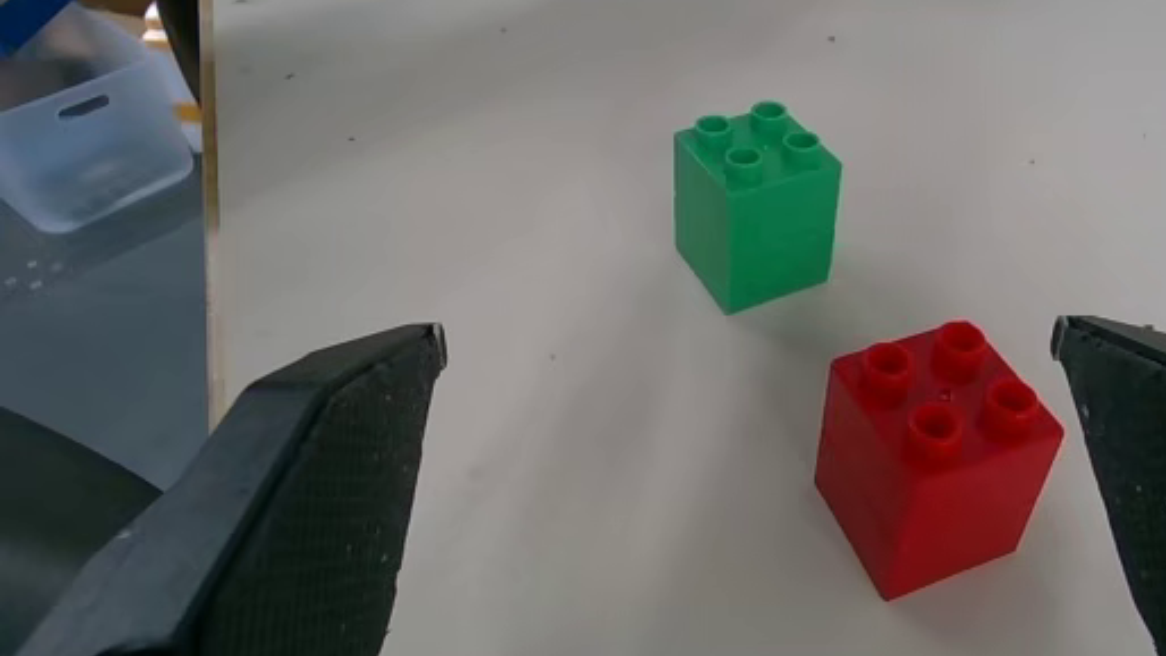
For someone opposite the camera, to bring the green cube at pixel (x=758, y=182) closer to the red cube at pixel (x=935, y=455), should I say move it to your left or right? Left.
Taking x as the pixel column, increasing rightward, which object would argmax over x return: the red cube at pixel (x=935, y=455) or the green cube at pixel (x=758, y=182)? The red cube.
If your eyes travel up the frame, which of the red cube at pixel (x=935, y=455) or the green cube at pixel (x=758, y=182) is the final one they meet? The green cube.
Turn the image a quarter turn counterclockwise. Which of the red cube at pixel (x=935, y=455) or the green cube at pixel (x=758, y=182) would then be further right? The red cube.
